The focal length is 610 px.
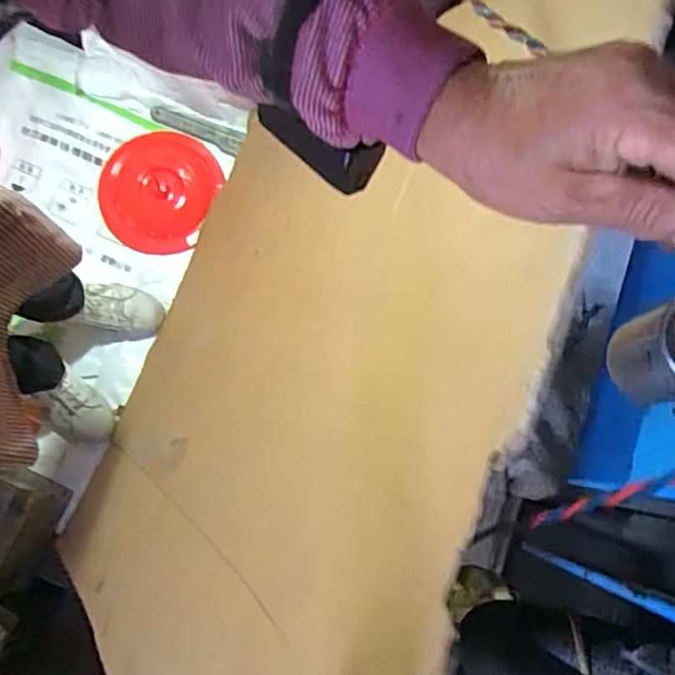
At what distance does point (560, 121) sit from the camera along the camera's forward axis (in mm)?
218

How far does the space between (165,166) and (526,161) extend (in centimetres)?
115.7

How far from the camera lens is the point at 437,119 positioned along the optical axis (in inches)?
9.84

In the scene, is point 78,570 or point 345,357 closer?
point 345,357

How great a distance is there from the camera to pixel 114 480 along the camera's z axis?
1040 mm

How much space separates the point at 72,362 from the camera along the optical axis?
1166 millimetres

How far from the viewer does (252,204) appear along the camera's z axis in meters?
1.18

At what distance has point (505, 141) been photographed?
226 mm

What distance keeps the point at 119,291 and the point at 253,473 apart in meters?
0.57

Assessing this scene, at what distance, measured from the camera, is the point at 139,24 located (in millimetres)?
296

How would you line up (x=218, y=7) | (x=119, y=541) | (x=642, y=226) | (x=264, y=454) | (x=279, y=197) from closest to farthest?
(x=642, y=226) < (x=218, y=7) < (x=264, y=454) < (x=119, y=541) < (x=279, y=197)

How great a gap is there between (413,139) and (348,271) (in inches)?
24.07

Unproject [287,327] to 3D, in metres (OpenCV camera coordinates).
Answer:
(-0.075, -0.016, 0.912)

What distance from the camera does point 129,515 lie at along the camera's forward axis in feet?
3.15

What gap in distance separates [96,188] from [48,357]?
0.39m

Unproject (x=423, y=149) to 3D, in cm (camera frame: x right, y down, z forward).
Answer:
(3.7, -8.1, 26.3)

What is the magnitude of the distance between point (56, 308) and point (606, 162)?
1.04 metres

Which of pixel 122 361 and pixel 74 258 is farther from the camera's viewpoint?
pixel 122 361

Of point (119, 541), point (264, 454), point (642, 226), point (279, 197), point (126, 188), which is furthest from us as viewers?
point (126, 188)

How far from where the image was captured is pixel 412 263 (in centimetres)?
80.1

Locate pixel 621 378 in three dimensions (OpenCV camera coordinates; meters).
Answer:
(0.109, 0.016, 0.235)

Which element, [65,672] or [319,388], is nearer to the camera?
[319,388]

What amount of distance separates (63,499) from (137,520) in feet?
0.83
